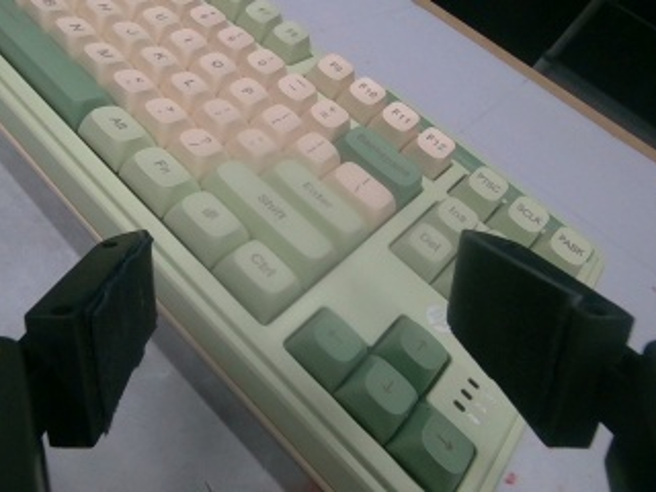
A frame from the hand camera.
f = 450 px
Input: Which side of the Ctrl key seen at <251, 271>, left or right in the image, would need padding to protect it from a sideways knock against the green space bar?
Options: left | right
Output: left
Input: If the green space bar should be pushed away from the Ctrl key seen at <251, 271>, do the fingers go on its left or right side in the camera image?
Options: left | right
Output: right
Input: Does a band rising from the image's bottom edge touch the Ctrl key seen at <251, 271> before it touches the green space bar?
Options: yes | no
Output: yes
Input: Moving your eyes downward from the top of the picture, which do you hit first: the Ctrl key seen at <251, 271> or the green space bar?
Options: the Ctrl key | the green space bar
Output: the green space bar
